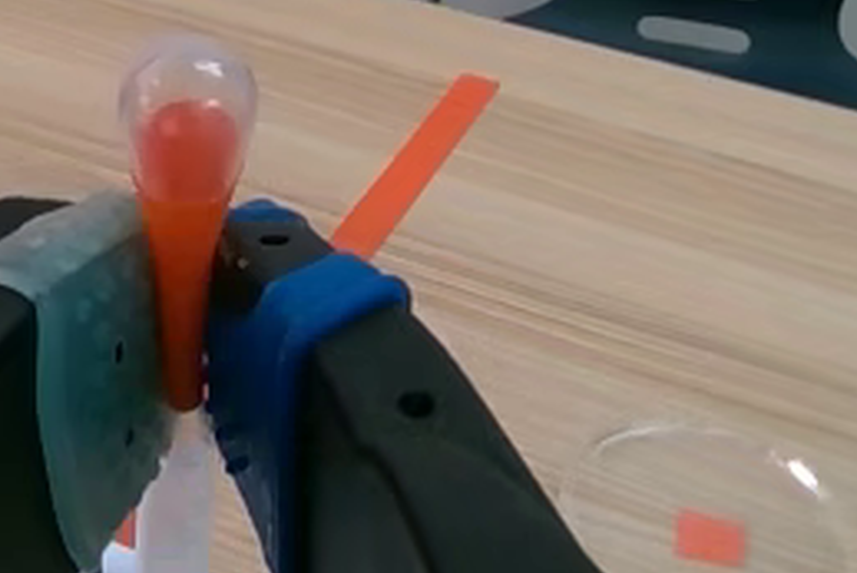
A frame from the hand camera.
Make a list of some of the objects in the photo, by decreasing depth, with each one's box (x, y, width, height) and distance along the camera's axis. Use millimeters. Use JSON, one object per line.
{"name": "orange strip", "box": [331, 73, 169, 185], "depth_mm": 530}
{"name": "orange strip", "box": [675, 510, 73, 60], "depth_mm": 403}

